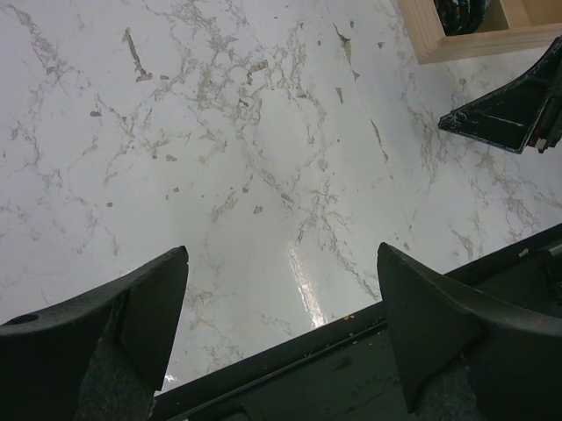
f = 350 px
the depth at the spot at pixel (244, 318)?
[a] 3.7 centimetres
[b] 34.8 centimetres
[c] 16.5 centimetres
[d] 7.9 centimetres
[b]

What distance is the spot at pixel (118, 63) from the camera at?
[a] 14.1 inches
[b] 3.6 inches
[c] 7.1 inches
[a]

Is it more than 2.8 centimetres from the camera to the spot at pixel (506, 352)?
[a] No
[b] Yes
[b]

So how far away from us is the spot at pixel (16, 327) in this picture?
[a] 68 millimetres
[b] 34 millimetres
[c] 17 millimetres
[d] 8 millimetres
[a]

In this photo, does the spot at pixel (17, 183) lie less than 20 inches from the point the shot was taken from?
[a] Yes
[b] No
[a]

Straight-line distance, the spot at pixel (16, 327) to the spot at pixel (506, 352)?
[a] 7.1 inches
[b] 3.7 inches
[b]

